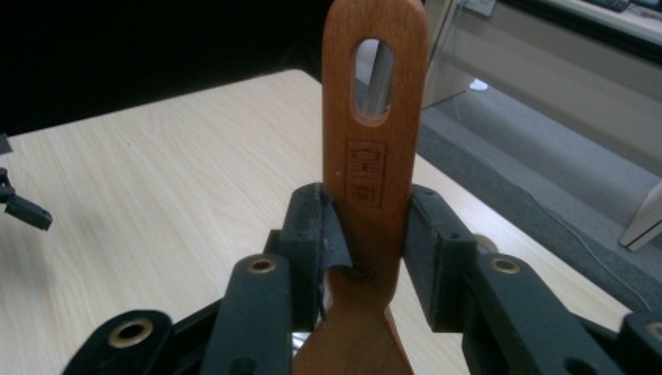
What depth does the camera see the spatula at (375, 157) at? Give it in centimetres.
8.6 cm

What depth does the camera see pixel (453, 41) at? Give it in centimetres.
171.4 cm

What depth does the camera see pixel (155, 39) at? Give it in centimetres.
108.1 cm

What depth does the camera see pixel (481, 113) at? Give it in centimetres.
217.3 cm

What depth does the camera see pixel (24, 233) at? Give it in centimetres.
39.3 cm

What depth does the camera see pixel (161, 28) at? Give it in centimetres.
107.3 cm

